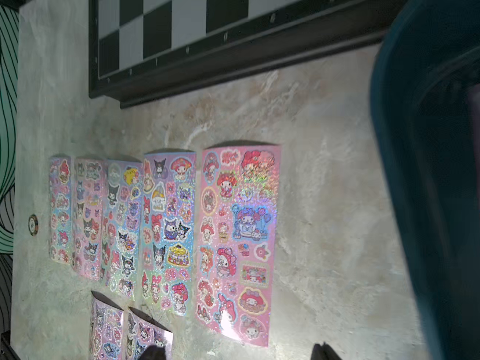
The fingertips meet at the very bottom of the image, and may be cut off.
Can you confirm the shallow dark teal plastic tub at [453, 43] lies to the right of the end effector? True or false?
true
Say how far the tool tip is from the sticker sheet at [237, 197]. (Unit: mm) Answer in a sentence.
Distance from the claw tips to the sticker sheet at [237, 197] is estimated at 155 millimetres.
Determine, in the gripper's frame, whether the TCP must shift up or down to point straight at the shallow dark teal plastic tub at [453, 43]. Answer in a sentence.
In the gripper frame, pointing straight at the shallow dark teal plastic tub at [453, 43] requires the gripper to move up.
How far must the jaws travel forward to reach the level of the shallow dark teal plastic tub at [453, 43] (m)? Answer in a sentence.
The fingertips would draw even with the shallow dark teal plastic tub at [453, 43] after a forward move of 0.10 metres.
